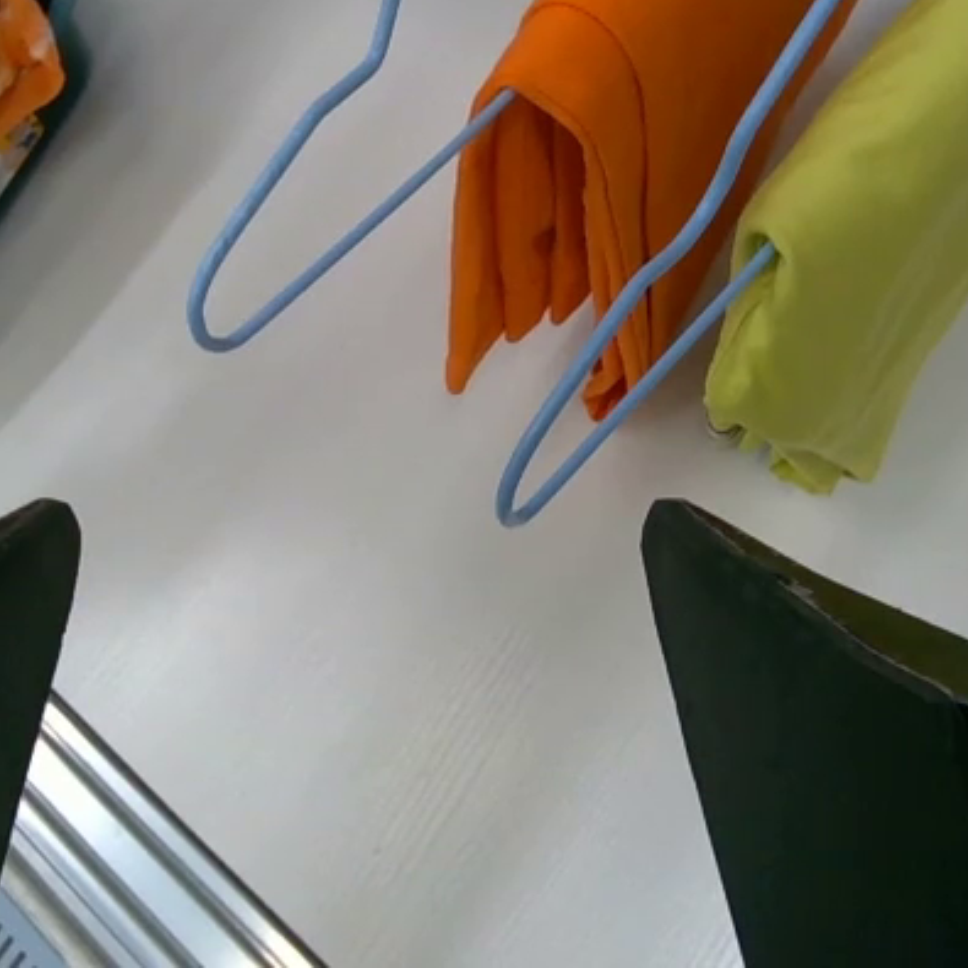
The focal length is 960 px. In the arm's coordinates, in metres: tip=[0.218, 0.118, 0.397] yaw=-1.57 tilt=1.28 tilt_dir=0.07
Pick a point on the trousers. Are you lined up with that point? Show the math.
Trousers: pixel (677, 62)
Spot straight below the gripper: (542, 712)
Gap right in the image ≈ 0.074 m
Gap up in the image ≈ 0.179 m
Image right, in the arm's axes = (cos(yaw), sin(yaw)) = (cos(-1.57), sin(-1.57)) = (0.001, -1.000)
Image up, in the arm's axes = (-sin(yaw), cos(yaw)) = (1.000, 0.001)
Move = gap right × image right + gap up × image up = 0.074 × (0.001, -1.000) + 0.179 × (1.000, 0.001) = (0.179, -0.074) m
New position = tip + move = (0.218, 0.118) + (0.179, -0.074) = (0.397, 0.044) m
Distance to move = √(0.179² + (-0.074)²) = 0.194 m
Lined up (within 0.02 m)? 0.194 ≥ 0.02, so no
